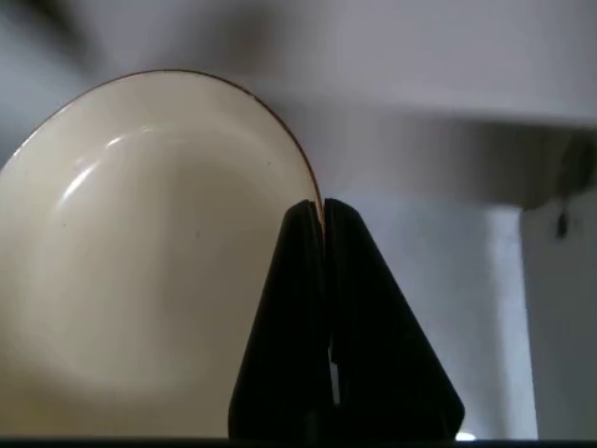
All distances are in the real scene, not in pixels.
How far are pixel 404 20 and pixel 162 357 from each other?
0.240 metres

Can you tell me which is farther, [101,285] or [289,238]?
[101,285]

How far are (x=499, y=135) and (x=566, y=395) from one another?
0.295 metres

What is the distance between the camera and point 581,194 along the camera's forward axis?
36.1cm

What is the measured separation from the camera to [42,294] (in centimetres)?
16.2

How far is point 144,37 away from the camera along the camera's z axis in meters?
0.282

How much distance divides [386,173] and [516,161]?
15.6 centimetres

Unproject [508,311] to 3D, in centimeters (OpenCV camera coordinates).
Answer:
(31.1, 13.0, 60.8)

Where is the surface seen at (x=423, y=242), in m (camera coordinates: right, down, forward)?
(0.195, 0.028, 0.639)

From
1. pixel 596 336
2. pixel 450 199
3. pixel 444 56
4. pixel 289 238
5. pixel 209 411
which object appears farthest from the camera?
pixel 450 199

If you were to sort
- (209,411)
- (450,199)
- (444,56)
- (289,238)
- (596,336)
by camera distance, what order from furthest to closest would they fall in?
(450,199), (596,336), (444,56), (209,411), (289,238)

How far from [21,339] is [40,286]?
0.021m

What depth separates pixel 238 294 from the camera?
0.504 ft

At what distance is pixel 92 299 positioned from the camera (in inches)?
6.40

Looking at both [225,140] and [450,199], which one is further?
[450,199]

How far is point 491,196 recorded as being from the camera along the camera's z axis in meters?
0.507

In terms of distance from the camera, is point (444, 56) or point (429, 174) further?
point (429, 174)

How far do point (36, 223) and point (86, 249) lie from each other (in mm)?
23

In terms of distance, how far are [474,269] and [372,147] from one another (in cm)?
25.7

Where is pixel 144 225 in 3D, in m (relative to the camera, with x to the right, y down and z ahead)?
(-0.063, 0.001, 0.167)

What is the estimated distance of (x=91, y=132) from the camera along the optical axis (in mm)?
169

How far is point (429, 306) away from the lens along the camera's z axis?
630 millimetres

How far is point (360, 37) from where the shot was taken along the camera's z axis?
0.858 feet
